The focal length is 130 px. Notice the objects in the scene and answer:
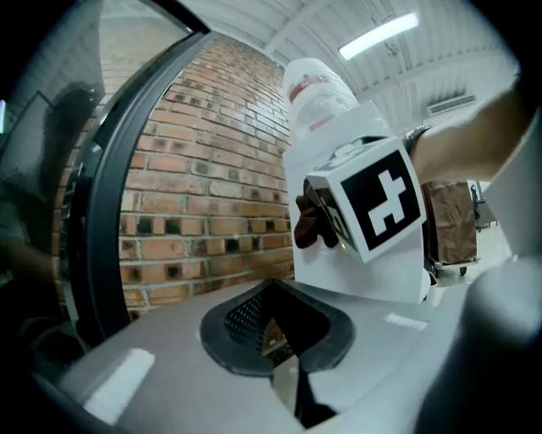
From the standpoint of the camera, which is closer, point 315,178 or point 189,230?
point 315,178

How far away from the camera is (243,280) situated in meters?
0.380

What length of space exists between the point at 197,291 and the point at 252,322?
1.027 ft

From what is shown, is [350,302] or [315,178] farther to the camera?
[315,178]

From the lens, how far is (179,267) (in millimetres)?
280

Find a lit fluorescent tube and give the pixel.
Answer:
(377,36)

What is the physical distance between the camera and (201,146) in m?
0.360

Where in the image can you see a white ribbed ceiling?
(296,25)

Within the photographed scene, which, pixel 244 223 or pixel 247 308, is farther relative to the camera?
pixel 244 223

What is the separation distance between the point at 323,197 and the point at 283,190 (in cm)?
46.8

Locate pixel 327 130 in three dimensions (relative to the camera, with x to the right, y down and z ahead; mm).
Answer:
(132, -198, 248)

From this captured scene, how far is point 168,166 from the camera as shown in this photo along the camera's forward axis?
29.2cm

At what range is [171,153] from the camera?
0.982 feet

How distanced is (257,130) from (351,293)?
2.198ft

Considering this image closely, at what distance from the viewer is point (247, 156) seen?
0.469 metres

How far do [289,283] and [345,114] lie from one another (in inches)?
13.09

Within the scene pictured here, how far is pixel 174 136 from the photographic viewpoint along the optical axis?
307 mm

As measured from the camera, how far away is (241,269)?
1.261 ft

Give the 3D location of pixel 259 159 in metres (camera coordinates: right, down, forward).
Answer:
(-0.043, -0.236, 0.502)
